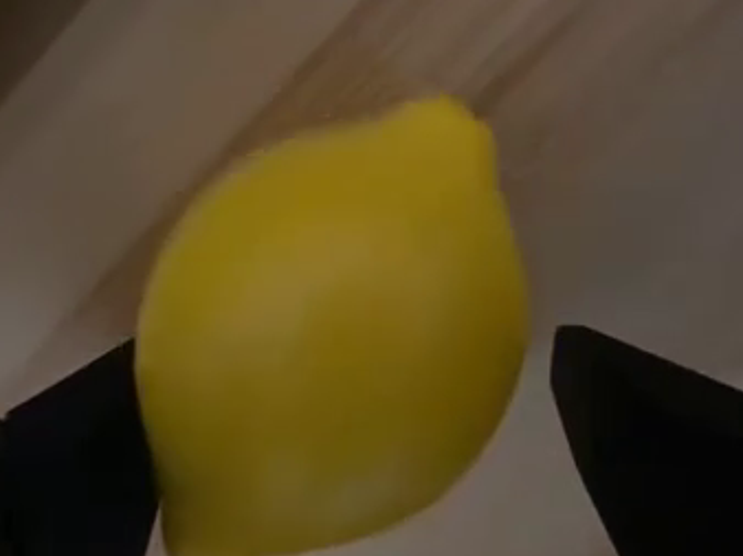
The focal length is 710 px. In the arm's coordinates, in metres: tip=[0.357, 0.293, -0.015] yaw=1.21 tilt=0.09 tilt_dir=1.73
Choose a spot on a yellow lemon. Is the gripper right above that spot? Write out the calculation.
Yellow lemon: at (333, 335)
Spot straight below the gripper: (370, 364)
Gap right in the picture ≈ -0.009 m
Gap up in the picture ≈ 0.017 m
Picture right, in the arm's axes = (cos(yaw), sin(yaw)) = (cos(1.21), sin(1.21)) = (0.353, 0.936)
Picture up, in the arm's axes = (-sin(yaw), cos(yaw)) = (-0.936, 0.353)
Move = gap right · picture right + gap up · picture up = -0.009 · (0.353, 0.936) + 0.017 · (-0.936, 0.353) = (-0.019, -0.002) m
Goal = tip + move = (0.357, 0.293) + (-0.019, -0.002) = (0.338, 0.291) m
Distance to move = √((-0.019)² + (-0.002)²) = 0.019 m
Lined up (within 0.02 m)? 0.019 < 0.02, so yes
